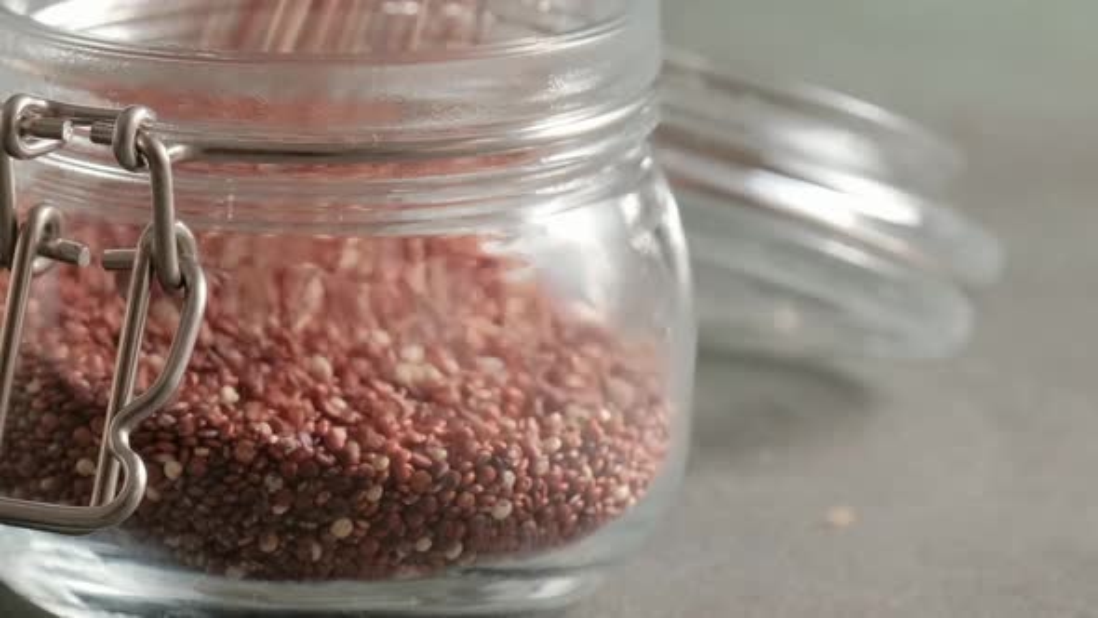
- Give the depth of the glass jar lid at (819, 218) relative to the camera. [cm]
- roughly 43 centimeters
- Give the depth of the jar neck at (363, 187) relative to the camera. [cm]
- roughly 32 centimeters
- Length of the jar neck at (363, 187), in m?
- roughly 0.07 meters
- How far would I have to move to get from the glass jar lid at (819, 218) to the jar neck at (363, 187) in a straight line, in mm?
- roughly 129 millimeters
